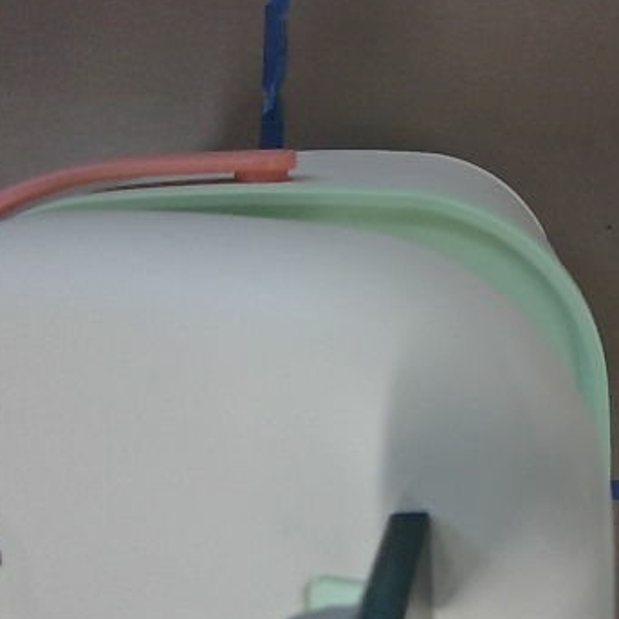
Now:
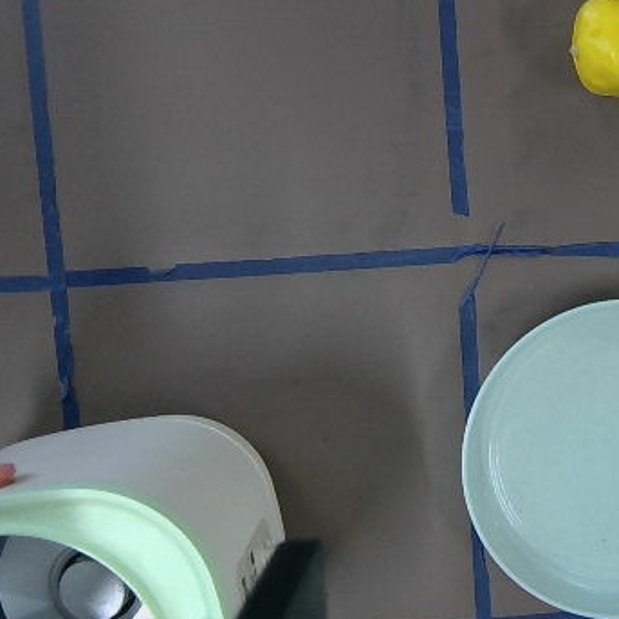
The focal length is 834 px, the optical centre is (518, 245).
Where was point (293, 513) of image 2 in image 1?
hidden
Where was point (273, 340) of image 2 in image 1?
[568, 77]
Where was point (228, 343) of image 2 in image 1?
[505, 72]
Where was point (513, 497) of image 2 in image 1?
out of view
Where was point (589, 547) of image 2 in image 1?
out of view
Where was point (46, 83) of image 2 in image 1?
out of view
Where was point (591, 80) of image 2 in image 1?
out of view
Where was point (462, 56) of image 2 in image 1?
out of view
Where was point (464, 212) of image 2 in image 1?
out of view
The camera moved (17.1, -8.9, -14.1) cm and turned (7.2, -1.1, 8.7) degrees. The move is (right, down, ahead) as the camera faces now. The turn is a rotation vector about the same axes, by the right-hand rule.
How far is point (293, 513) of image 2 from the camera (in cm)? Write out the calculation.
Match in image 1: hidden, so can't triangulate
Estimated depth ≈ 52.2 cm
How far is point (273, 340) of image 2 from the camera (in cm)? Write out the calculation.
Match in image 1: (568, 77)
Lens distortion: small
Corrected for the turn = (568, 77) rotated by (-7.2, 1.1, -8.7) degrees = (565, 177)
Disparity in x = 565 − 273 = 292 px
Pixels from centre = 565 − 518 = 47 px
Depth = (focal length × move right − pixels from centre × move ahead) ÷ disparity = (834 × 17.1 − 47 × (-14.1)) ÷ 292 = (14261.4 − (-662.7)) ÷ 292 = 14924.1 ÷ 292 = 51.1 cm
